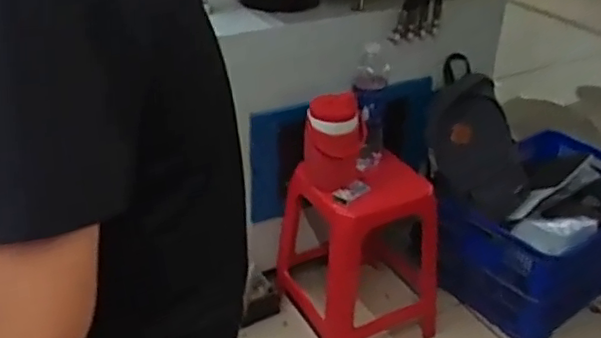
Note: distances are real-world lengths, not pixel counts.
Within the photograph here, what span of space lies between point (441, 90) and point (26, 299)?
131.0cm

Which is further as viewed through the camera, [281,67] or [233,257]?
[281,67]

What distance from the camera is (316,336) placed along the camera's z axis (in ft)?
5.38

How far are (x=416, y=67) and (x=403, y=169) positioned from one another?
28.9 centimetres

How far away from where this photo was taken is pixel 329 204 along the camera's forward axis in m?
1.49

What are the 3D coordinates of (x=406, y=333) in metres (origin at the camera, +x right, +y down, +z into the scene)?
(0.269, 0.417, 1.646)

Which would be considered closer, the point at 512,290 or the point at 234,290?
the point at 234,290

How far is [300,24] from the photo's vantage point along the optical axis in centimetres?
137.9

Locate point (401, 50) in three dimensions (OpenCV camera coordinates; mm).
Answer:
(246, -289, 1580)

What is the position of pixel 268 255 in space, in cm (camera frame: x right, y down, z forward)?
(-8.4, 22.7, 170.1)

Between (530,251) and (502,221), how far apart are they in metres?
0.10

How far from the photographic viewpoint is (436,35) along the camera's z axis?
157.5 centimetres

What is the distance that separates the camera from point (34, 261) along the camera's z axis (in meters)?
0.50

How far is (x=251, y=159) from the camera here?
1.55m

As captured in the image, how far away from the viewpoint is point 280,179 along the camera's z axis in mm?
1560

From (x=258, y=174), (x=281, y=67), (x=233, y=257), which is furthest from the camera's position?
(x=258, y=174)

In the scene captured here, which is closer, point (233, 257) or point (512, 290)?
point (233, 257)

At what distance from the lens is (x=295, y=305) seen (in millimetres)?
1713

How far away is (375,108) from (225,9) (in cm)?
40.4

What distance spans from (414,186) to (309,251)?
358mm

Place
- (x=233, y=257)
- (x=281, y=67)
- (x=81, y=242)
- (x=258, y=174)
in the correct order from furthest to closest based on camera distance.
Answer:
(x=258, y=174) → (x=281, y=67) → (x=233, y=257) → (x=81, y=242)

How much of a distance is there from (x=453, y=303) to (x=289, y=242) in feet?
1.47

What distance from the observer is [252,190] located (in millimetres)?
1618
